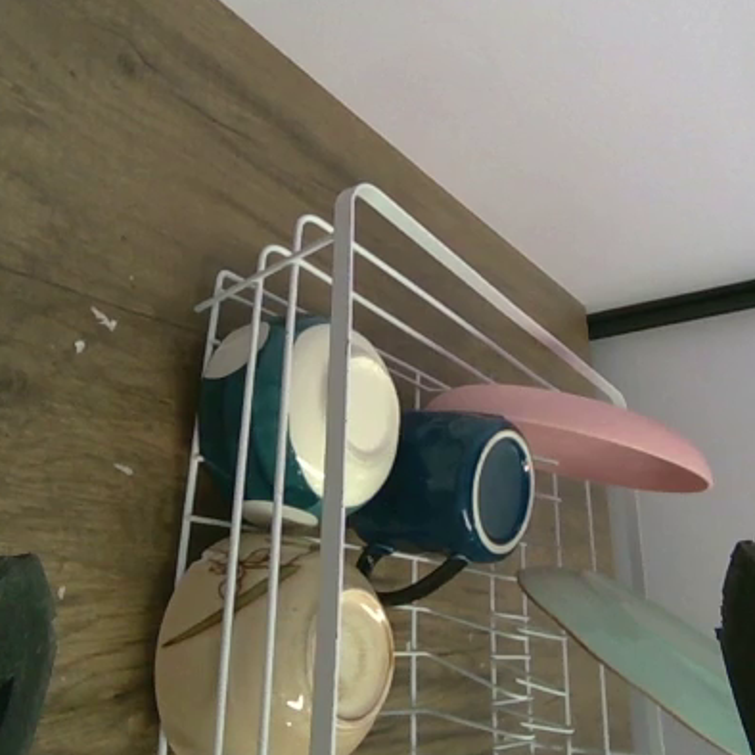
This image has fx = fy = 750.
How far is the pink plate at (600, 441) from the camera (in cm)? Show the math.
True span ≈ 17.5 cm
Opposite edges: (431, 400), (710, 470)
Span in pixels = √((710 − 431)² + (470 − 400)²) = 288 px
Depth = focal length × true span ÷ span in pixels = 750 × 17.5 ÷ 288 = 45.6 cm
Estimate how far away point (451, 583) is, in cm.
57.1
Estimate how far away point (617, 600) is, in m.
0.429
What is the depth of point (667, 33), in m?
0.518
